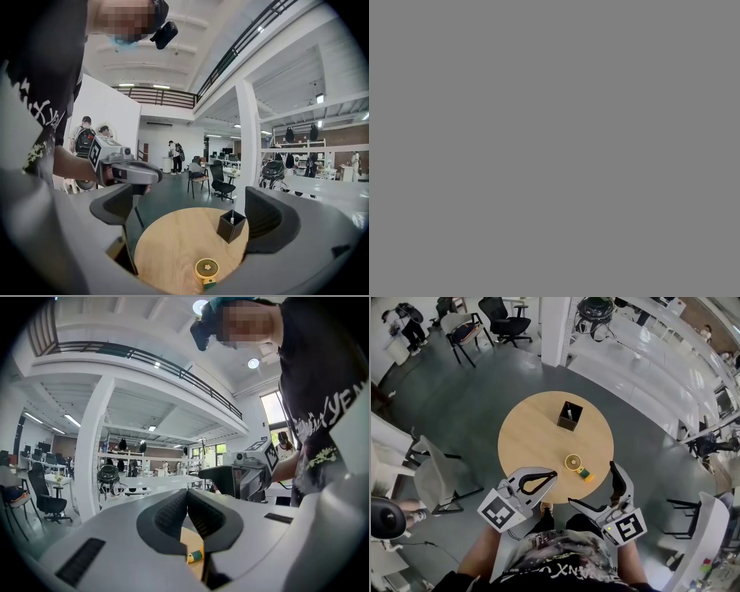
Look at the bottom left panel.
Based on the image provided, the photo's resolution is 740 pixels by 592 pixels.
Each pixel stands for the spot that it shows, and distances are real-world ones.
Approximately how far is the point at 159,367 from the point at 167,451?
5.40 meters

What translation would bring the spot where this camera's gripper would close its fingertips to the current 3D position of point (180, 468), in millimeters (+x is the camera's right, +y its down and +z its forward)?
(-385, 1705, 6358)

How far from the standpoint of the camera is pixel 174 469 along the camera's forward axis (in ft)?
21.46

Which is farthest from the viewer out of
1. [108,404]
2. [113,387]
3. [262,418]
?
[262,418]

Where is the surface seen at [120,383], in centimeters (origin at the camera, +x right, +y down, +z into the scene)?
(-115.2, -109.7, 114.2)

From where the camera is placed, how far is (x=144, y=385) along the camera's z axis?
1.29 m

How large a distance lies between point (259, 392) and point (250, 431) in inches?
94.38

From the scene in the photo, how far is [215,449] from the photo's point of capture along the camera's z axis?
229.96 inches

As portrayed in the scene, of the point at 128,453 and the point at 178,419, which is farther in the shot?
the point at 128,453

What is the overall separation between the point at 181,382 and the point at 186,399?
0.38 meters

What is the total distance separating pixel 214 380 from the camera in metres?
3.51

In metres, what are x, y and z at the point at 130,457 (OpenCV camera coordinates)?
(-0.798, 0.177, 1.135)

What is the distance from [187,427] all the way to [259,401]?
13.776ft

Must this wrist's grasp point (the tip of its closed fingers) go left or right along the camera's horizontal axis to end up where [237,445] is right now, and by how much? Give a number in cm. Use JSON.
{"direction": "right", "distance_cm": 286.6}

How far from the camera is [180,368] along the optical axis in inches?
80.94

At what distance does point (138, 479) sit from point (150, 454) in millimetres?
4618

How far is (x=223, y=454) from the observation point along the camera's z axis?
4.65 m

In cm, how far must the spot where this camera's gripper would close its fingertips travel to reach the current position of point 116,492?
137.8

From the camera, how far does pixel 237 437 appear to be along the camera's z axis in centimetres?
448.3

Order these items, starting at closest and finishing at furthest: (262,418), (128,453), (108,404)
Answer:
1. (108,404)
2. (262,418)
3. (128,453)

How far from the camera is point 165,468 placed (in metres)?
6.07

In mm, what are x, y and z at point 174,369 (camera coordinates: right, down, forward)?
(-296, -2100, 1945)

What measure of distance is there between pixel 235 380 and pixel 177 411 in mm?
4423

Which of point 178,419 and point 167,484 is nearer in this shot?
point 167,484

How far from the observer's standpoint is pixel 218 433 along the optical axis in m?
4.68

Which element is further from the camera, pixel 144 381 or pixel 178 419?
pixel 178 419

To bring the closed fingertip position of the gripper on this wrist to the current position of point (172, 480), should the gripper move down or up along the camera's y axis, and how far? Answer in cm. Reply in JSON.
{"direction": "down", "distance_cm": 67.5}
